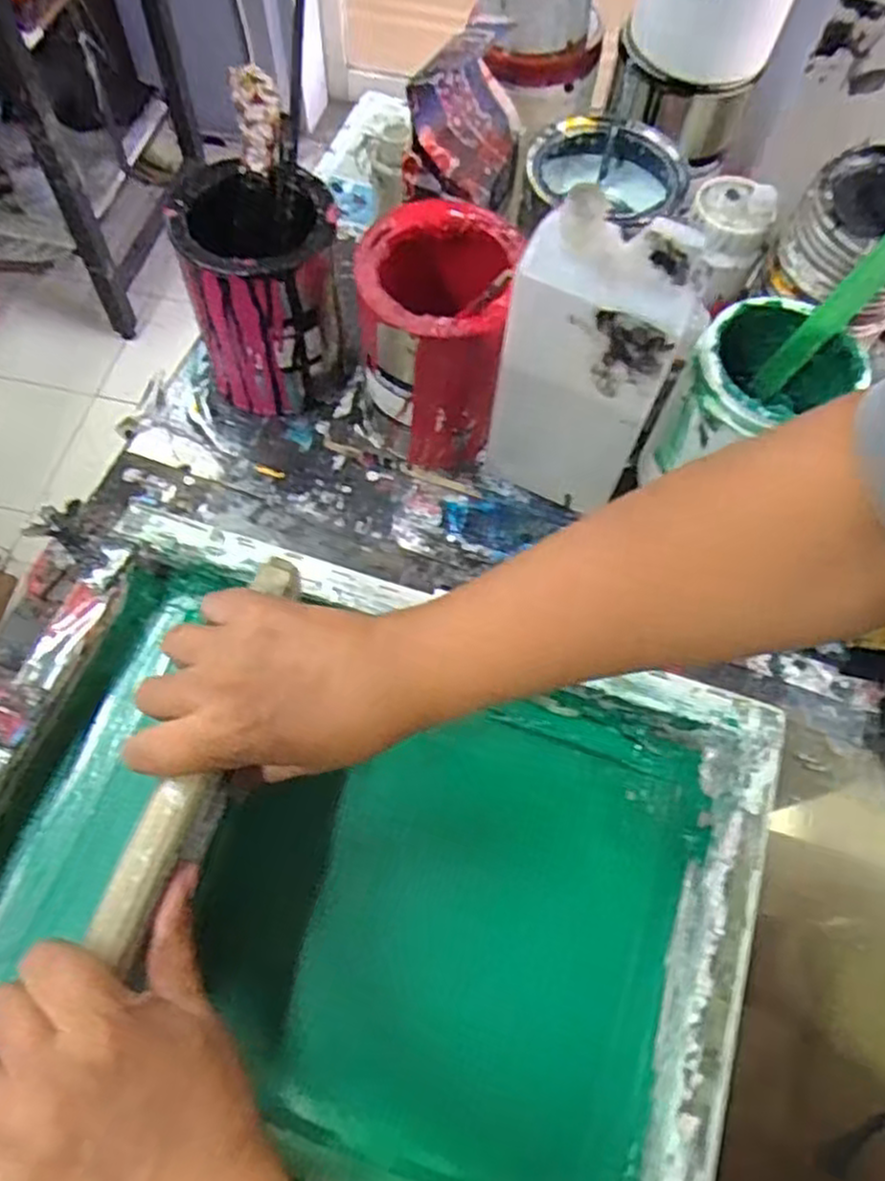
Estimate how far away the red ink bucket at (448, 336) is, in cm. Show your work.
Edges: (461, 201), (410, 465)
True span ≈ 18.9 cm
Span in the image = √((461 − 410)² + (465 − 201)²) = 269 px
Focal length ≈ 750 px
Distance from the camera = focal length × true span ÷ span in the image = 750 × 18.9 ÷ 269 = 52.7 cm
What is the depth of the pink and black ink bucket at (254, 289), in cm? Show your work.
Edges: (239, 161), (256, 416)
True span ≈ 18.7 cm
Span in the image = √((256 − 239)² + (416 − 161)²) = 256 px
Distance from the camera = focal length × true span ÷ span in the image = 750 × 18.7 ÷ 256 = 54.8 cm
